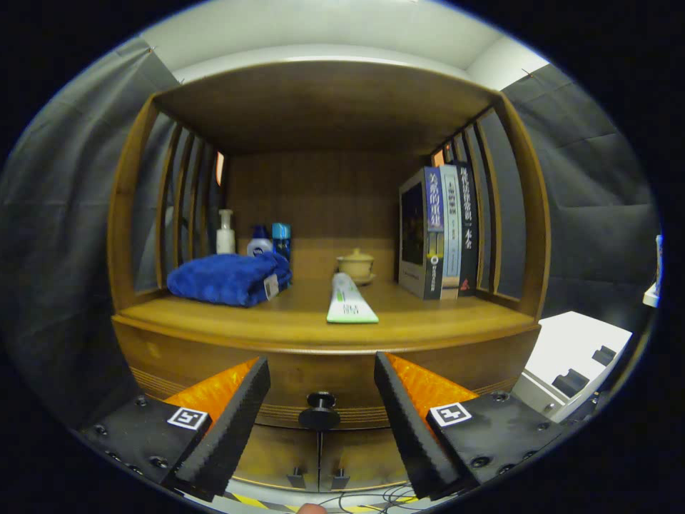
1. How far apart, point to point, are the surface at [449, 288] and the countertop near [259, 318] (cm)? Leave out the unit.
29.6
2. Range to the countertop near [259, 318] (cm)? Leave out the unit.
26.0
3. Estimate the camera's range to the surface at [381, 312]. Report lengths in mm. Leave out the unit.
299
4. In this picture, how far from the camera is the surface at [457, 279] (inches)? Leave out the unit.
14.1
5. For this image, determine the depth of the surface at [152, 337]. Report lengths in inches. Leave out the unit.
7.5
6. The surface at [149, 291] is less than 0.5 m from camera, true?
yes
